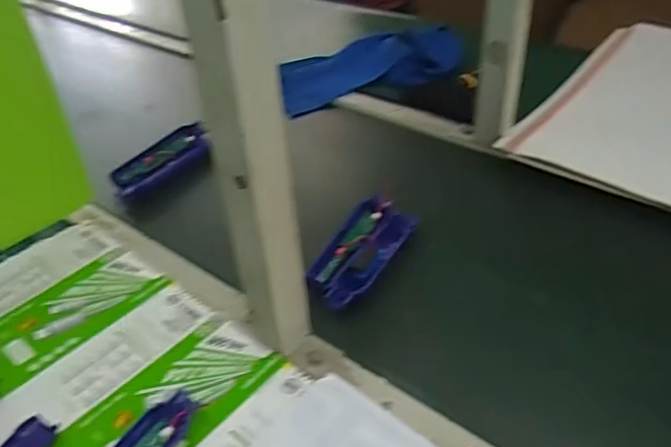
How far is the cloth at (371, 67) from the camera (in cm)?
101.9
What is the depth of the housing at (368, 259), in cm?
65.4
